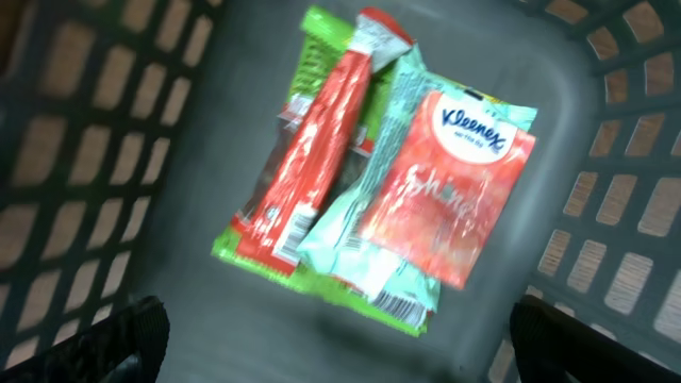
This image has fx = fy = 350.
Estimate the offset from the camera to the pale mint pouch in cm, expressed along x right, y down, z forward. (0.1, 3.3, 17.9)
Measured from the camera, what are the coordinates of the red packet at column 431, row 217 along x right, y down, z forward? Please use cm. (3.8, 1.0, 14.6)
